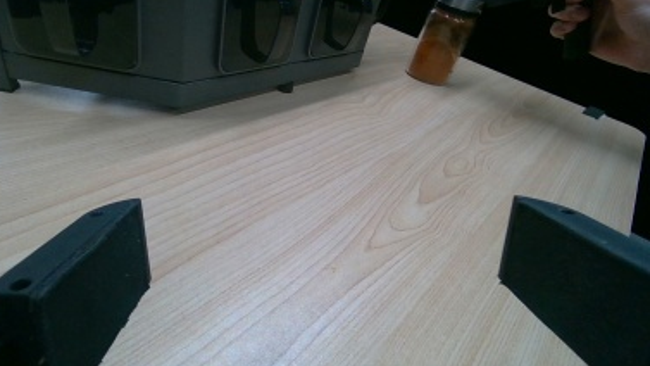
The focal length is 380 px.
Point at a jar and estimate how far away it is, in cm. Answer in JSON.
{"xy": [440, 40], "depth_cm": 47.0}
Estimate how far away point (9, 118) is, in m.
0.267
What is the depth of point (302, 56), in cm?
38.2
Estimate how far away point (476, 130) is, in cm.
41.4
